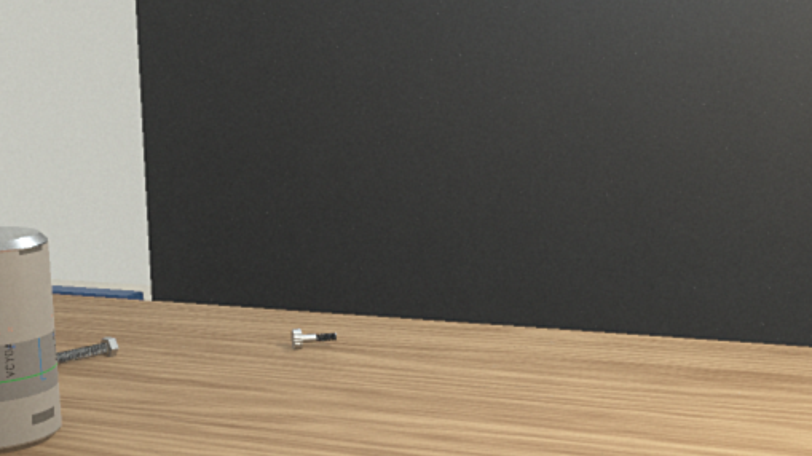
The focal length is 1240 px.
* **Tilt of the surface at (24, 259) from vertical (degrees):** 0°
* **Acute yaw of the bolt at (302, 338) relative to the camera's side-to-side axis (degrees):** 15°
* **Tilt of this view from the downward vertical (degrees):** 82°
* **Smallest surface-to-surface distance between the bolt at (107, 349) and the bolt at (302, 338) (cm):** 11.8 centimeters
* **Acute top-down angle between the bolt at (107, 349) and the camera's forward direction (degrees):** 40°
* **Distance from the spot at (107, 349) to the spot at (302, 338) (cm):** 13.2 centimeters
